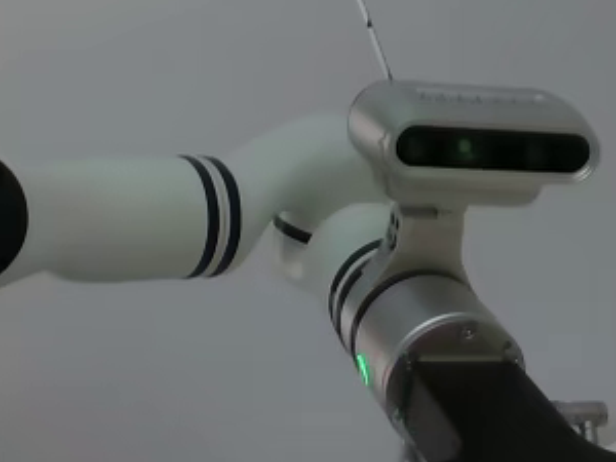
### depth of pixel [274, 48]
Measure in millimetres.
850

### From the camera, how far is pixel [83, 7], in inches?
33.3

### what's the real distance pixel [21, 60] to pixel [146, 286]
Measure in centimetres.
17.6

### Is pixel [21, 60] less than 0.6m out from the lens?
No.

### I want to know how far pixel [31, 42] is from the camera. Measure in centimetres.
84.7

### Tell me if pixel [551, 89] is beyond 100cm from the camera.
No.

